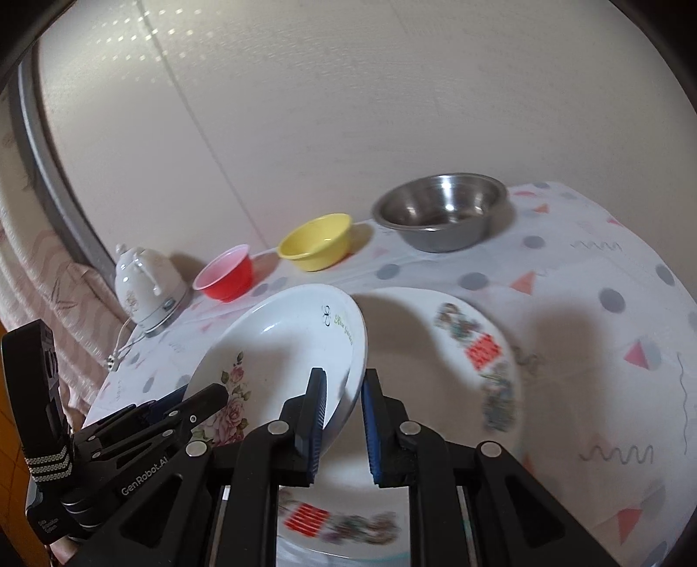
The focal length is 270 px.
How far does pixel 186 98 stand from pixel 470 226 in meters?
0.505

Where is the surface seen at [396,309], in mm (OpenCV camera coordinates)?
(43, 4, 212)

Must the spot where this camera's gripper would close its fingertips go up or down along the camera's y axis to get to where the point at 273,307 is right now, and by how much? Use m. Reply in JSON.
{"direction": "up", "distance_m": 0.034}

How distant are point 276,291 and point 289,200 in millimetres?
187

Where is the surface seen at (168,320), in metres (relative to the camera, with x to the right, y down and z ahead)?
(-0.347, 0.032, 0.456)

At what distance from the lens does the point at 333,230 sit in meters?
0.405

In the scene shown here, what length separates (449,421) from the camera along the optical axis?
143 millimetres

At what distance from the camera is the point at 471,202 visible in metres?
0.306

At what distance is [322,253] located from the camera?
1.111 feet

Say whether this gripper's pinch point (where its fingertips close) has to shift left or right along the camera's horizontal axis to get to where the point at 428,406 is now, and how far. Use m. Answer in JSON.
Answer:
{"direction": "right", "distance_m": 0.056}

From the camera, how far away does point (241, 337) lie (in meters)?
0.198

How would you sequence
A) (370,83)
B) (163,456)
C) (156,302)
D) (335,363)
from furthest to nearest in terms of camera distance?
(156,302) → (370,83) → (335,363) → (163,456)

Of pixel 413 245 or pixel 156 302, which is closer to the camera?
pixel 413 245

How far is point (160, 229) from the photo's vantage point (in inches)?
19.29

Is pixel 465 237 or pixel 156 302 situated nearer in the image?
pixel 465 237

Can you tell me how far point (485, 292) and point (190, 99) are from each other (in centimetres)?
54.2

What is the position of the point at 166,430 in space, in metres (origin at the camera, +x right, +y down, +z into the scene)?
(-0.099, 0.071, 0.115)

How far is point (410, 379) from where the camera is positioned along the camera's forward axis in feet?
0.599

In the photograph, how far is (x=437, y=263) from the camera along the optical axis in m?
0.282

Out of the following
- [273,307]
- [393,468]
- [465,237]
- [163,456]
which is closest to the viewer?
[393,468]

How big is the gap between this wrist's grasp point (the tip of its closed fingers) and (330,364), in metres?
0.028

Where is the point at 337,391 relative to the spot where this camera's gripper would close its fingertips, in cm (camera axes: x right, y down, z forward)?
(-0.4, 1.0, 0.9)

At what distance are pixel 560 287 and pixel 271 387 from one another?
0.259 metres

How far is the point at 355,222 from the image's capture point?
0.470m

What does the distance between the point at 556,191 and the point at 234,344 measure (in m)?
0.474

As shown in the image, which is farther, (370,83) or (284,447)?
(370,83)

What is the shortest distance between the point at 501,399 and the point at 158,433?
0.633 ft
